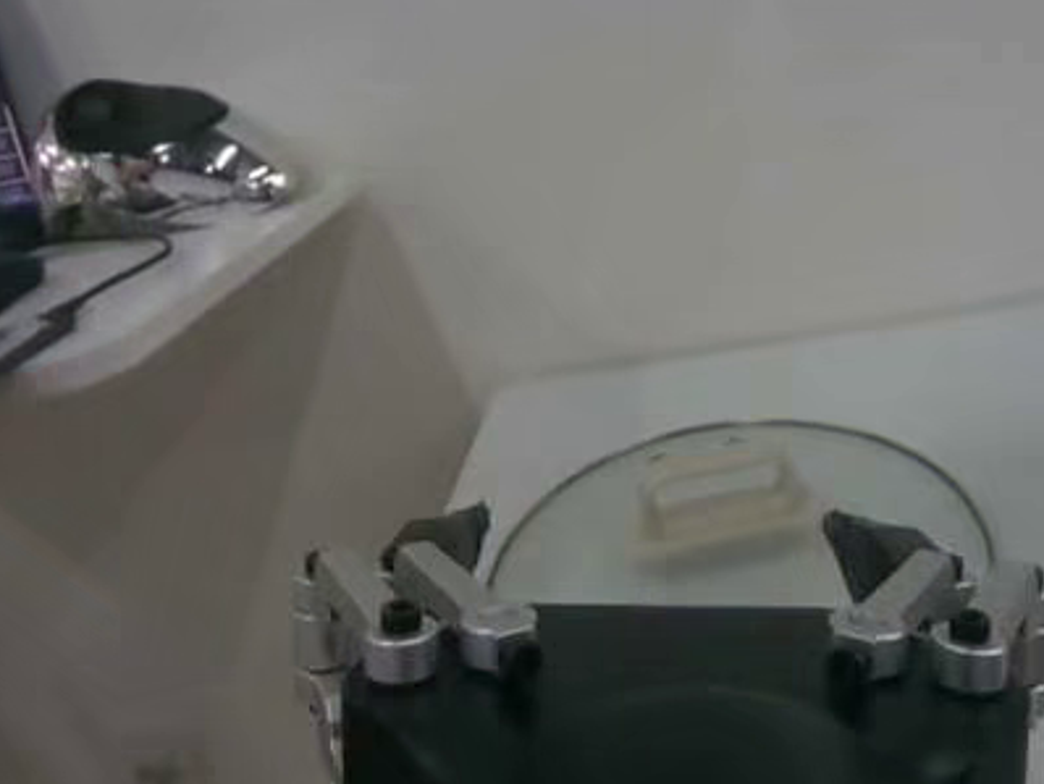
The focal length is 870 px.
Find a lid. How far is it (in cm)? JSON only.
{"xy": [685, 523], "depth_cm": 46.1}
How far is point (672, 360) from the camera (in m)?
0.73
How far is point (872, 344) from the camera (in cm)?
68.6
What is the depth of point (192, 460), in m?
0.82
